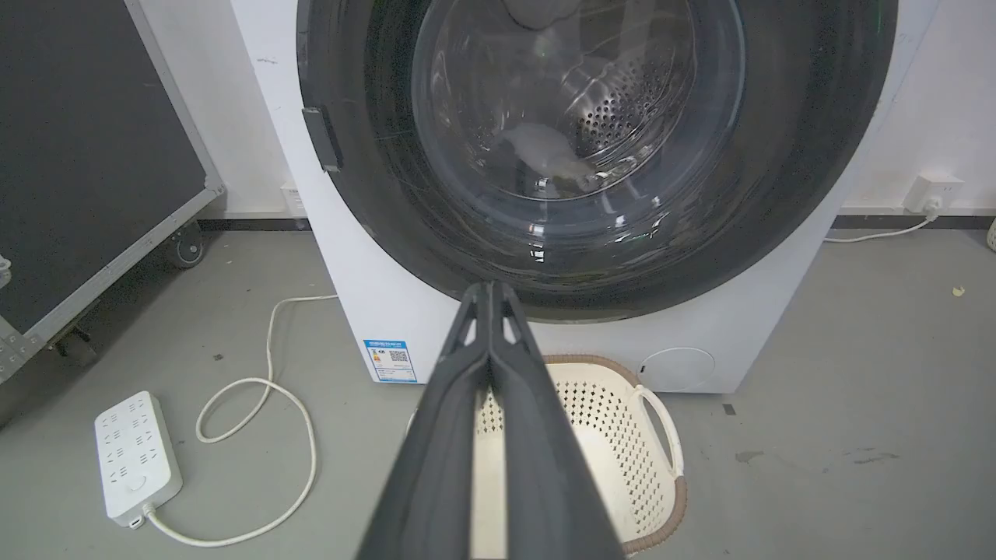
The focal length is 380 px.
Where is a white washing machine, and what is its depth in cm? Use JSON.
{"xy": [593, 150], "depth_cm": 42.8}
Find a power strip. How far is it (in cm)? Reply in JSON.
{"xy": [140, 473], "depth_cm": 57.0}
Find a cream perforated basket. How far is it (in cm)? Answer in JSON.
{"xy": [603, 393], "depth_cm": 56.0}
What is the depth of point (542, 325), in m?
0.546
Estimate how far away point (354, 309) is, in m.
0.561
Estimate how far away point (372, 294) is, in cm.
53.8
